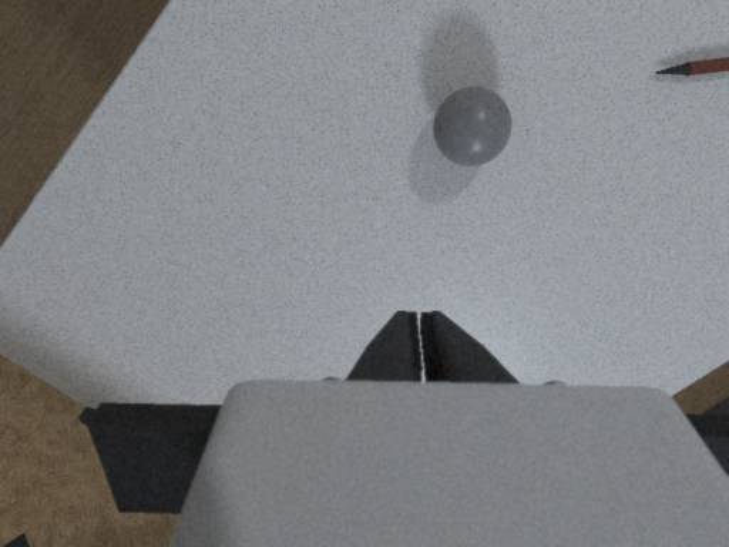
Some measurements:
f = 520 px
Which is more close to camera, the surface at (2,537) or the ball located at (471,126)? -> The ball located at (471,126).
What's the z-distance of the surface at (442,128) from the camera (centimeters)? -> 36.5 cm.
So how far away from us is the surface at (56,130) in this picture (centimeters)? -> 118.6 cm.
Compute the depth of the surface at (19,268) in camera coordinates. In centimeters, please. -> 47.2 cm.
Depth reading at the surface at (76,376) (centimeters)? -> 52.9 cm.
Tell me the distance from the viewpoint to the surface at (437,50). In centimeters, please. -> 38.2 cm.
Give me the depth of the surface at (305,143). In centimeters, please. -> 41.5 cm.
